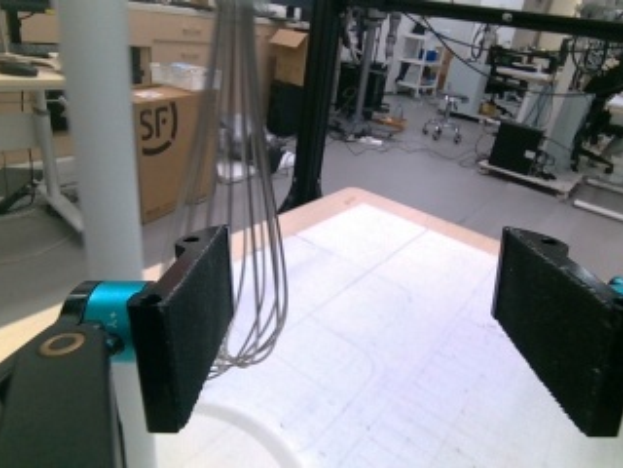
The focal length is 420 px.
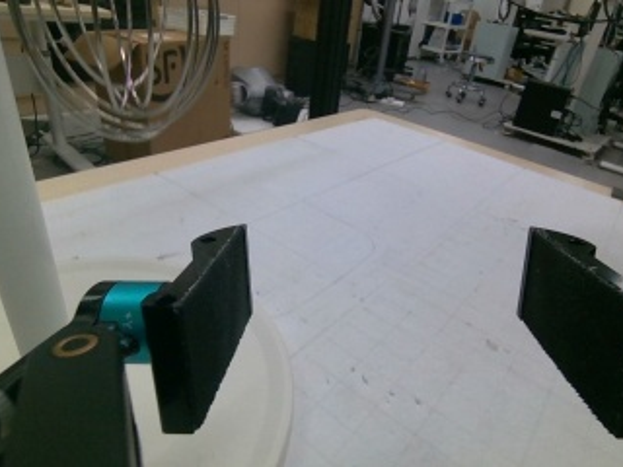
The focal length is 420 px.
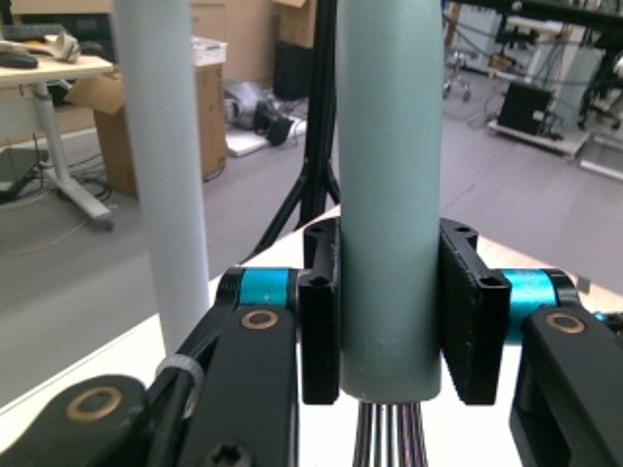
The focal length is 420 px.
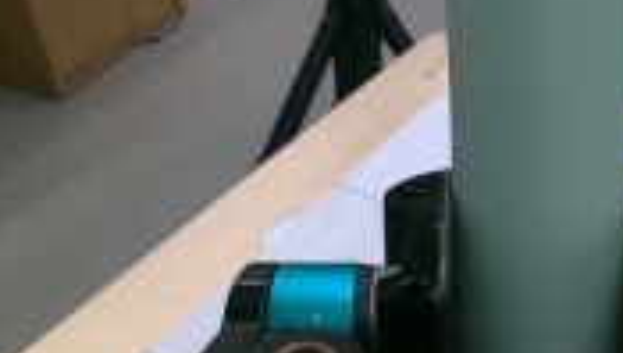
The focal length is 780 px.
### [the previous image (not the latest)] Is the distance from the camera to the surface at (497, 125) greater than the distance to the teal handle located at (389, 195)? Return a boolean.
true

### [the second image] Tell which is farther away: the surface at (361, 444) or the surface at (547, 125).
the surface at (547, 125)

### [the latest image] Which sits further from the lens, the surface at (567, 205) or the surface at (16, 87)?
the surface at (16, 87)

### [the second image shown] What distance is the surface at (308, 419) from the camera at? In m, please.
0.21 meters

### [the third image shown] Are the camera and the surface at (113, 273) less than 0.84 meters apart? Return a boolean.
false

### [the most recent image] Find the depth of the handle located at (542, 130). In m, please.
0.07 meters

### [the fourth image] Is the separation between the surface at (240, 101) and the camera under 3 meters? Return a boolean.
true

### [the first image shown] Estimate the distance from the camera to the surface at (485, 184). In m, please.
3.14 meters

